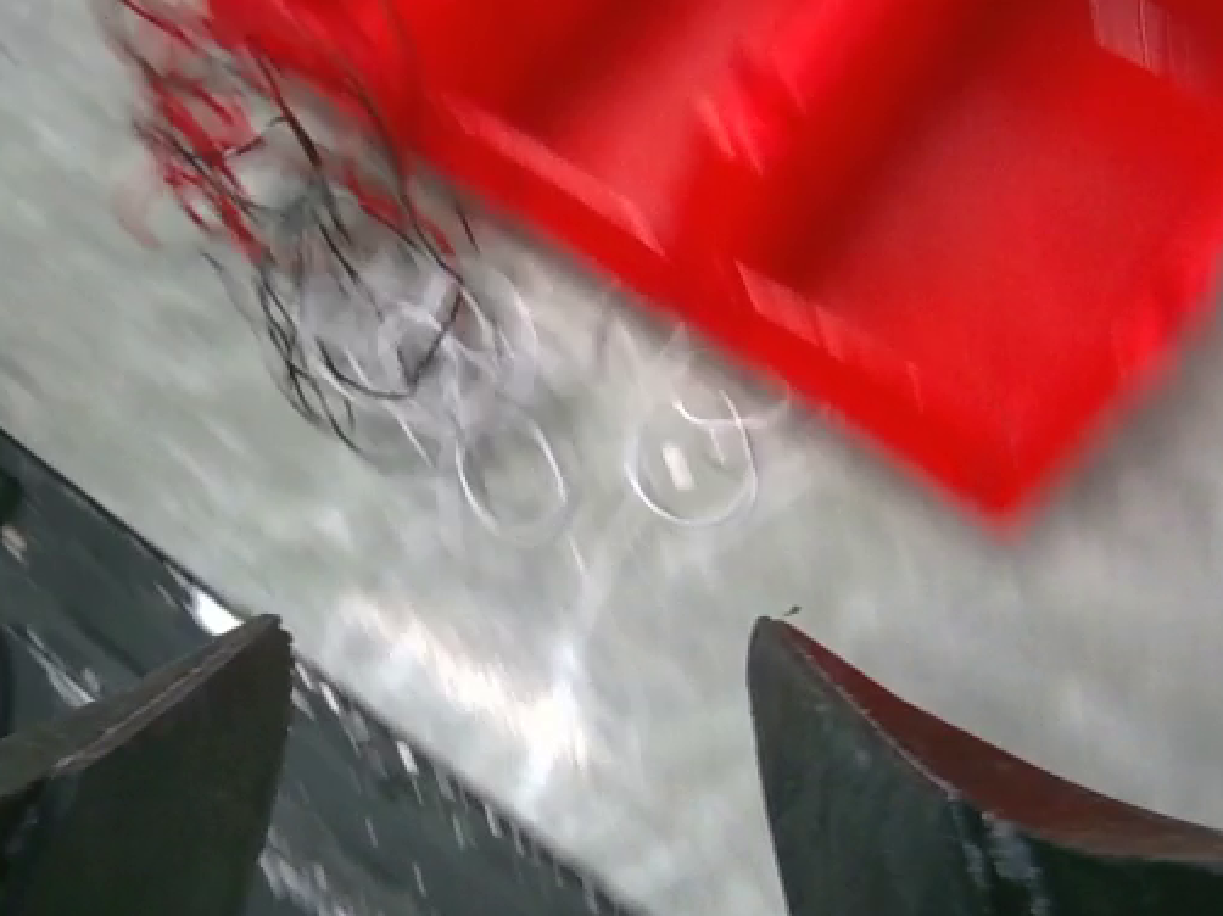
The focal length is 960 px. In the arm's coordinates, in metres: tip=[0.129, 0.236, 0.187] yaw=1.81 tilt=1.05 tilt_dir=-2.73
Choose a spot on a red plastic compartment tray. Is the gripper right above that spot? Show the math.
Red plastic compartment tray: pixel (941, 179)
Where the gripper would land: (696, 654)
Gap right in the picture: about 0.084 m
Gap up in the picture: about 0.155 m
Picture right, in the arm's axes = (cos(yaw), sin(yaw)) = (cos(1.81), sin(1.81)) = (-0.237, 0.972)
Picture up, in the arm's axes = (-sin(yaw), cos(yaw)) = (-0.972, -0.237)
Move = gap right * picture right + gap up * picture up = 0.084 * (-0.237, 0.972) + 0.155 * (-0.972, -0.237) = (-0.171, 0.045) m
Goal = tip + move = (0.129, 0.236) + (-0.171, 0.045) = (-0.042, 0.281) m
Length of the move = sqrt((-0.171)^2 + 0.045^2) = 0.177 m
Lined up (within 0.02 m)? 0.177 >= 0.02, so no
